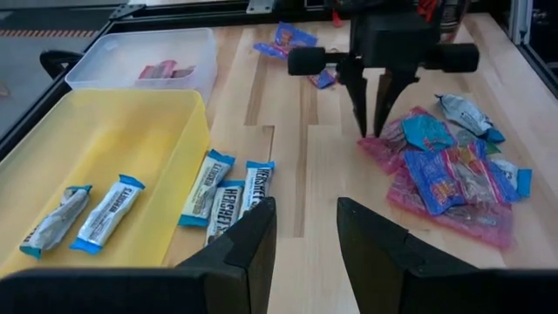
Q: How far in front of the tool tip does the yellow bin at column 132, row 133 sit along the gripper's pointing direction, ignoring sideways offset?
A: The yellow bin at column 132, row 133 lies ahead of the gripper tips, along the gripper axis, by 11.2 inches.
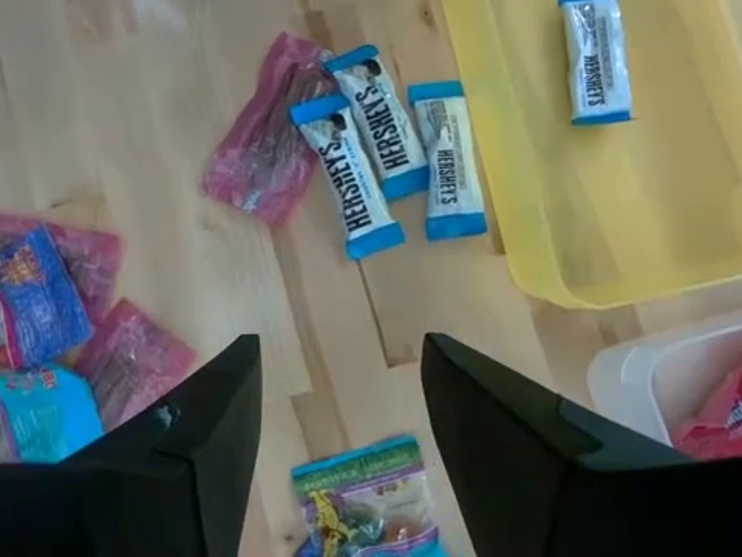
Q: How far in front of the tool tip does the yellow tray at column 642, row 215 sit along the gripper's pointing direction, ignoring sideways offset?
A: The yellow tray at column 642, row 215 lies ahead of the gripper tips, along the gripper axis, by 7.5 inches.
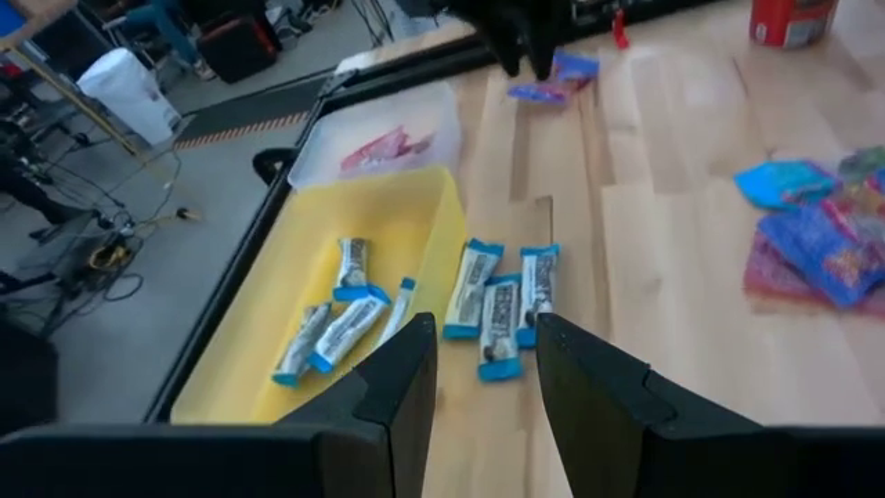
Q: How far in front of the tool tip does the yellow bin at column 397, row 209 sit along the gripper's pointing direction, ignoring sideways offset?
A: The yellow bin at column 397, row 209 lies ahead of the gripper tips, along the gripper axis, by 13.8 inches.
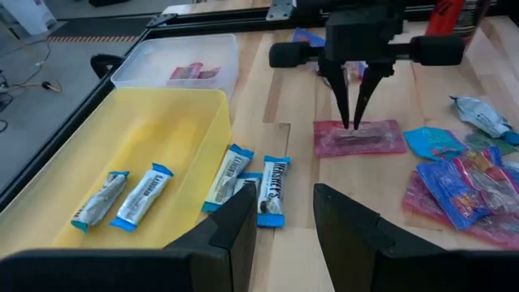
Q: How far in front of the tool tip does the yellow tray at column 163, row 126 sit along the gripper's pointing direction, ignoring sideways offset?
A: The yellow tray at column 163, row 126 lies ahead of the gripper tips, along the gripper axis, by 12.1 inches.
